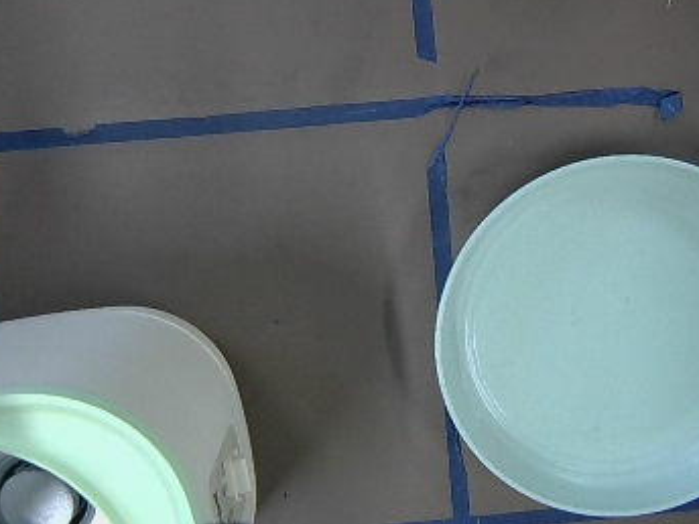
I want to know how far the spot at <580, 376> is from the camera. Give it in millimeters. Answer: 513
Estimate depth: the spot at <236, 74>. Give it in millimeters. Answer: 492
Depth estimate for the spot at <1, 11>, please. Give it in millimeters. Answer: 492
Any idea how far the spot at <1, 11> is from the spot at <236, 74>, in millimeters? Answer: 121
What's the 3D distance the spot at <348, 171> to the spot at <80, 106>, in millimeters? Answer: 141
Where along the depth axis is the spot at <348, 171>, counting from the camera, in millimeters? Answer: 501
